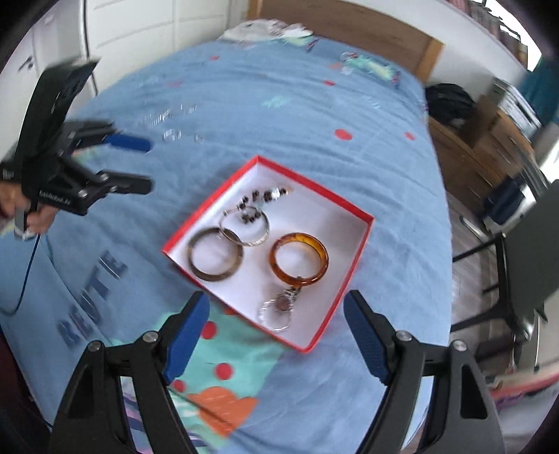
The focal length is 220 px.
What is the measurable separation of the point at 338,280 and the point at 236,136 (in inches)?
12.94

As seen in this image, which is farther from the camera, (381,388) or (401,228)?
(401,228)

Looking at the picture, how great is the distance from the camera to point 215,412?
6.89 inches

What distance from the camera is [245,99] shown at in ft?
1.59

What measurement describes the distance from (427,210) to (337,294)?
31.4cm

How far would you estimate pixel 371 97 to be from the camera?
2.150 ft

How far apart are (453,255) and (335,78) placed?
1.19 m

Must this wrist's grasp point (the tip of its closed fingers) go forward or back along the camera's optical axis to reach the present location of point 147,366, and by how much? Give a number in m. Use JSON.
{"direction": "back", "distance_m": 0.076}

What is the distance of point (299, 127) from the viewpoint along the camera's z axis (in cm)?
44.2

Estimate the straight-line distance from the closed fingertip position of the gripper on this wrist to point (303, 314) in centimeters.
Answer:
13.5

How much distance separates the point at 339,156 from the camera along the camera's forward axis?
1.321 ft

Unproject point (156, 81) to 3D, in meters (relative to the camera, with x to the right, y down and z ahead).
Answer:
(-0.441, -0.566, 0.543)

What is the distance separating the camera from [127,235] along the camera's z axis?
267mm

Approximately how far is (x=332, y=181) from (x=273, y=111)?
256 millimetres

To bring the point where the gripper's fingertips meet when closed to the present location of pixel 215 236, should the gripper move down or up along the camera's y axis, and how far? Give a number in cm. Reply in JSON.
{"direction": "up", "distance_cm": 3.5}

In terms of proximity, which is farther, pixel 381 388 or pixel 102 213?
pixel 102 213

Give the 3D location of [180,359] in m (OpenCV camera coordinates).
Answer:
(-0.039, 0.050, 0.070)

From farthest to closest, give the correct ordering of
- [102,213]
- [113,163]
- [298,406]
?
[113,163], [102,213], [298,406]

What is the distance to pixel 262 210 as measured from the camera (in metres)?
0.32

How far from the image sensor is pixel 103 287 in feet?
0.74

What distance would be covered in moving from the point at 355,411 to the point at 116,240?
406 millimetres

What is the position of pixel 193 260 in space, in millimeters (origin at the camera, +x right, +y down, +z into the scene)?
(-110, 34, 268)

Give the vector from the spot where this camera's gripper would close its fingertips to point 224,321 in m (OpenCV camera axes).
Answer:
(-0.062, 0.064, 0.102)

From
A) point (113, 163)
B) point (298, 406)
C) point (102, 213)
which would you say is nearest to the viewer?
point (298, 406)

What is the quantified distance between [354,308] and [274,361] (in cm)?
16.2

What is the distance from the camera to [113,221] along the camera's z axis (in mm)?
274

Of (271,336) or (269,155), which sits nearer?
(271,336)
